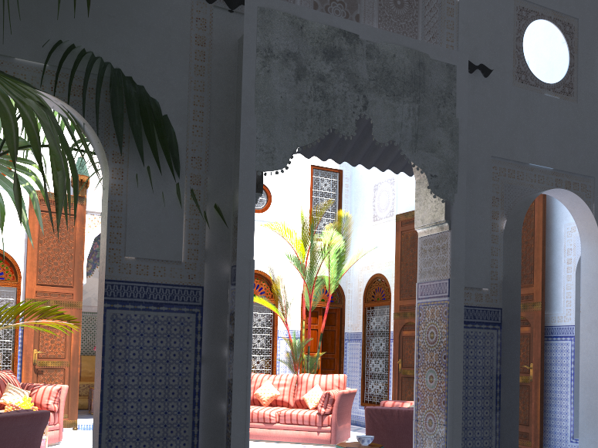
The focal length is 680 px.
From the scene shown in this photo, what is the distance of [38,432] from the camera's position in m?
3.57

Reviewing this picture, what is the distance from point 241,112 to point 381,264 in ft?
17.8

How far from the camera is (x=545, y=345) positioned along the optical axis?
5721mm

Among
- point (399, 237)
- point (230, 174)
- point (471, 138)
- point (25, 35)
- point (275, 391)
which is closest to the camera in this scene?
point (25, 35)

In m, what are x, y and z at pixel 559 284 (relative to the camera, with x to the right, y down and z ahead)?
(2.22, 0.52, 5.71)

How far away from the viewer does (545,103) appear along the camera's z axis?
14.1 ft

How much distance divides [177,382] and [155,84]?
1348 millimetres

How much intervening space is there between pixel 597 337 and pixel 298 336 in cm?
476

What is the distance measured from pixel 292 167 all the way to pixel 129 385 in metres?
6.03

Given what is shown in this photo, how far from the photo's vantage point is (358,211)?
8.90m

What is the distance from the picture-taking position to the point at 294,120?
316cm

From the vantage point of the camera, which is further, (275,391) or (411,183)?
(411,183)

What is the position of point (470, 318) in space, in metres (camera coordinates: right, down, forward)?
(0.98, 0.53, 3.80)

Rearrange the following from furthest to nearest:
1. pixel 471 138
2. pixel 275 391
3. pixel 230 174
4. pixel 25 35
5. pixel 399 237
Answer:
pixel 399 237, pixel 275 391, pixel 471 138, pixel 230 174, pixel 25 35

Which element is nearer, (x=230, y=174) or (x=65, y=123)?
(x=65, y=123)

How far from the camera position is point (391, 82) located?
3433 millimetres

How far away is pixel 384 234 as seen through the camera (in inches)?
326

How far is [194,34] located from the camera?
10.9 ft

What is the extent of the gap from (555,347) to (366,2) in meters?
3.39

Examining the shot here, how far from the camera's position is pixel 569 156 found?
14.2 ft

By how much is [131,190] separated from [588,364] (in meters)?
2.91

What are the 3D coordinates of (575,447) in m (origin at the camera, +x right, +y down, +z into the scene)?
(2.26, 1.81, 5.27)

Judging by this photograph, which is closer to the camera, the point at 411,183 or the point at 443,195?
the point at 443,195
